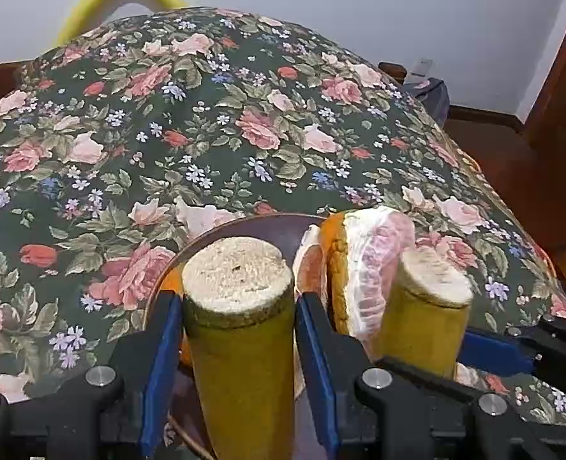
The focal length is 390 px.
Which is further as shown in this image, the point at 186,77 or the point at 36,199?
the point at 186,77

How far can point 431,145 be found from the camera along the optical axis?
1.607 ft

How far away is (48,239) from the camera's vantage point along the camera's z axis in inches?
10.03

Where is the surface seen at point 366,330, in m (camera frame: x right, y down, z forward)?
(0.046, 0.054, 0.205)

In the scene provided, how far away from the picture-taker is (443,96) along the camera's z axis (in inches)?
56.45

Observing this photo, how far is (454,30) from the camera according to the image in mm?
1525

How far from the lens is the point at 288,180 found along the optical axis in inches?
14.24

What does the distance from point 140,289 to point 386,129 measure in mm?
352

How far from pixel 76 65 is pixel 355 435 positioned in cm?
53.9

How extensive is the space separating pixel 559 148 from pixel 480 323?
205.7 cm

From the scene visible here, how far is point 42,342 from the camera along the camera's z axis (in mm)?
190

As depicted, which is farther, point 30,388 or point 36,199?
point 36,199

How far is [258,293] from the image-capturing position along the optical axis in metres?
0.110

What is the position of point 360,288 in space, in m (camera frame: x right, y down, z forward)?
(0.043, 0.032, 0.211)

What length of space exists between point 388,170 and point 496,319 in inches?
7.53

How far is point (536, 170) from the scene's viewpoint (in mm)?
1782

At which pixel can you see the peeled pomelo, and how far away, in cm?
(369, 265), 21.6 cm

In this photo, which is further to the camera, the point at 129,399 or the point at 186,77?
the point at 186,77

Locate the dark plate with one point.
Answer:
[243,228]
